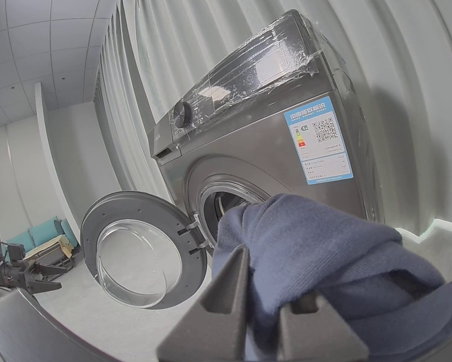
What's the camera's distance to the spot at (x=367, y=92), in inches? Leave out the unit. 19.9
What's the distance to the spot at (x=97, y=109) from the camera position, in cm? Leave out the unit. 346.7
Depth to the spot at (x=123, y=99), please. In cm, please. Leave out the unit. 169.7
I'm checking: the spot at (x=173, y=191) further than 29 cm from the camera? Yes.
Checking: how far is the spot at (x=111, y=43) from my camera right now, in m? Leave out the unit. 1.619
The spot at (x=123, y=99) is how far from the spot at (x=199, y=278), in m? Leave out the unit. 1.937
